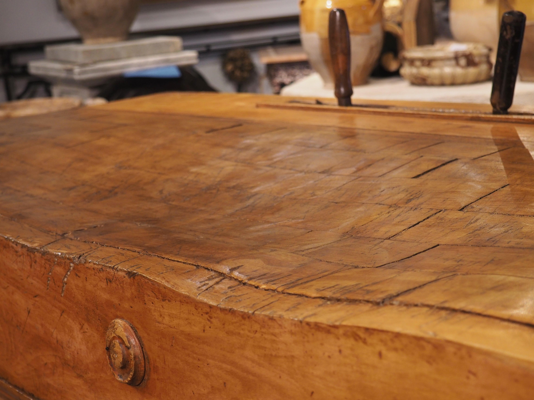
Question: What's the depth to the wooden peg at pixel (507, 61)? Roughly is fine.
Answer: Around 0.99 m.

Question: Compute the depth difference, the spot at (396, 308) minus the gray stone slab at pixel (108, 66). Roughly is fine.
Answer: Around -1.33 m.

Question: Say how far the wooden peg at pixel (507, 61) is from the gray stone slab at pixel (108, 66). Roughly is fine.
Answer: Around 1.33 m.

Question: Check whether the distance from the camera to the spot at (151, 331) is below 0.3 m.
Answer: No.

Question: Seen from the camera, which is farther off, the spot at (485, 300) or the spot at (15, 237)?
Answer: The spot at (15, 237).

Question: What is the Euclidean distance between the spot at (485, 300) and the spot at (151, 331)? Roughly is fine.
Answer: Around 0.33 m.

